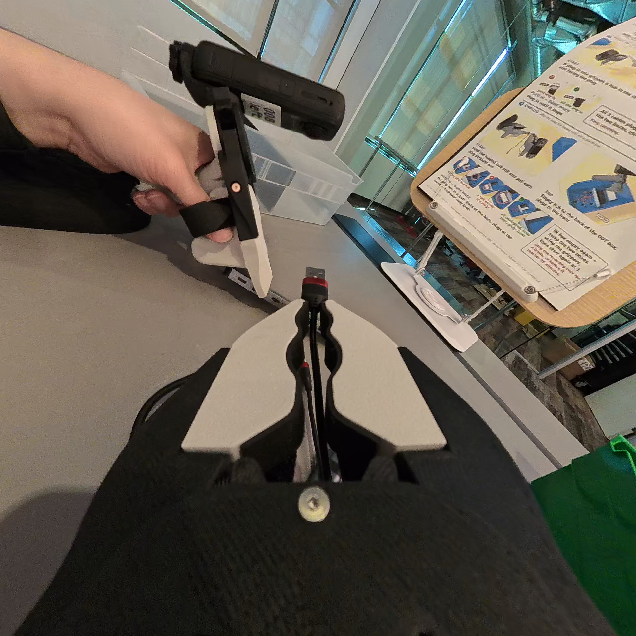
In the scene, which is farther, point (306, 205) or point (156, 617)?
point (306, 205)

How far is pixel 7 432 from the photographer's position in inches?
4.65

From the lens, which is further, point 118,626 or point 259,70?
point 259,70

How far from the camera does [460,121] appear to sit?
15.559 feet

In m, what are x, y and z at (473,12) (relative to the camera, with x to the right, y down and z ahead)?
(1.919, -3.766, 3.292)

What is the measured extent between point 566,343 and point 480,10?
4.542 m

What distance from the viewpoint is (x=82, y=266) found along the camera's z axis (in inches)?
7.45

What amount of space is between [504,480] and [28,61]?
0.286 metres

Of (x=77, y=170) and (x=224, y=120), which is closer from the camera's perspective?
(x=224, y=120)

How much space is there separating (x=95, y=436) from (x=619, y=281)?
0.546 m

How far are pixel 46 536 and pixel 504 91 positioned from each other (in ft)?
23.493

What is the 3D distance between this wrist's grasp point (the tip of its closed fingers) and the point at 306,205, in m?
0.342

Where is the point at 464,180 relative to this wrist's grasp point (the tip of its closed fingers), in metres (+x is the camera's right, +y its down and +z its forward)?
(0.238, -0.215, 0.286)

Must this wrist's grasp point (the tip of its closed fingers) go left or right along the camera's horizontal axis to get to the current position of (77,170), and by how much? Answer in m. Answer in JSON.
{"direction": "left", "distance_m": 0.200}

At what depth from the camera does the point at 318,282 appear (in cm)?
15.3

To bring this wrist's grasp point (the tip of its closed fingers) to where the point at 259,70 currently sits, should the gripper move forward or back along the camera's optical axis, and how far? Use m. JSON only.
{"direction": "forward", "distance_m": 0.046}

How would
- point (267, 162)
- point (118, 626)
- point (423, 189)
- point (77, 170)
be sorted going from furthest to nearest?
1. point (423, 189)
2. point (267, 162)
3. point (77, 170)
4. point (118, 626)

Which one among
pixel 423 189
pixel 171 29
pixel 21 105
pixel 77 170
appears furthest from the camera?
pixel 171 29

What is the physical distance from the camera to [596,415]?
337.3 cm

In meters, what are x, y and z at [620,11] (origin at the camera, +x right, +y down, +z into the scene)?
(2.587, -2.618, 2.279)

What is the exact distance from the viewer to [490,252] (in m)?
0.389

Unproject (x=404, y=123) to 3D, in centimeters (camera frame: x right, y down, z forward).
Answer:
(129.7, -293.1, 401.2)

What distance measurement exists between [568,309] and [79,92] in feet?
1.742

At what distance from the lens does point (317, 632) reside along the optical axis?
0.121 feet

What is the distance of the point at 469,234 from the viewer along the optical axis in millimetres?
403

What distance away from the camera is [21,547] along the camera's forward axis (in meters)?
0.101

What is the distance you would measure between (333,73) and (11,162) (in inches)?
142.71
